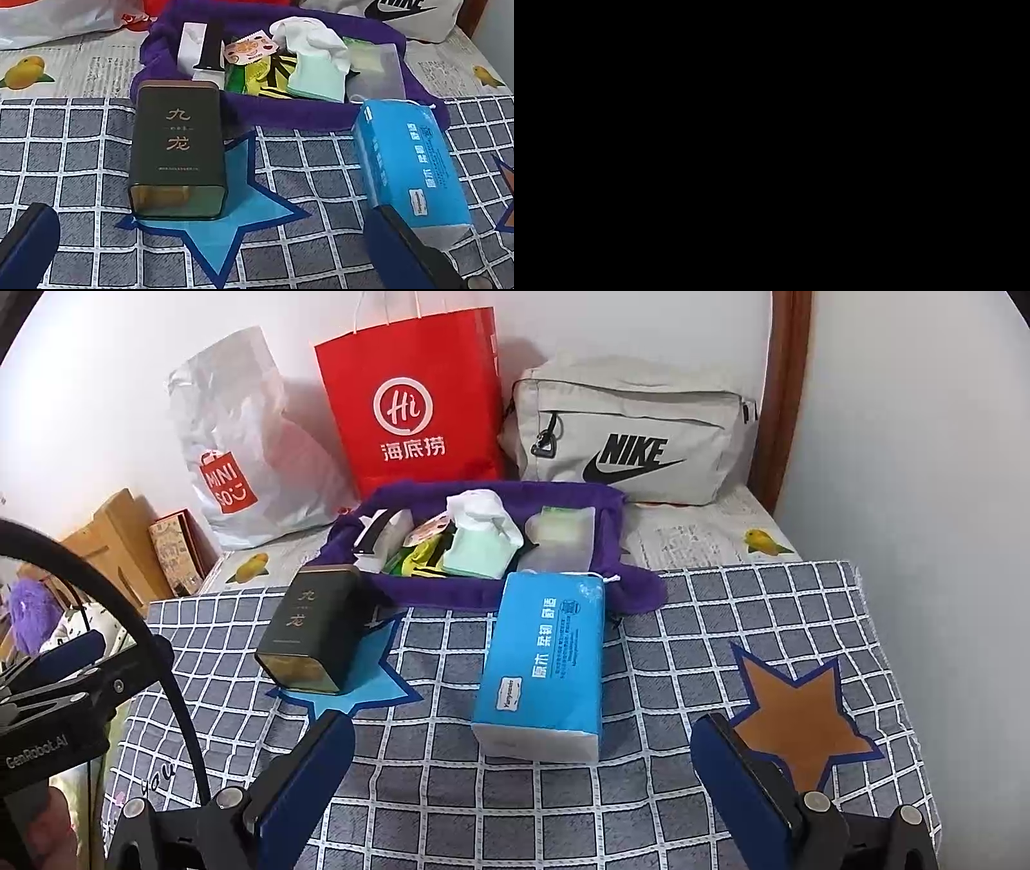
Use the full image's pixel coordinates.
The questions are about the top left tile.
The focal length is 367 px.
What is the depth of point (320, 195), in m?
0.347
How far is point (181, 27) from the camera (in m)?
0.497
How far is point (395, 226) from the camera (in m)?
0.091
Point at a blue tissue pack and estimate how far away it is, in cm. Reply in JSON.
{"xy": [412, 169], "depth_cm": 30.1}
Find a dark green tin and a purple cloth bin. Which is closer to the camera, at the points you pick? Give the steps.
Dark green tin: pixel (176, 154), depth ≈ 29.7 cm
Purple cloth bin: pixel (281, 110), depth ≈ 38.8 cm
Depths: 29.7 < 38.8
Answer: dark green tin
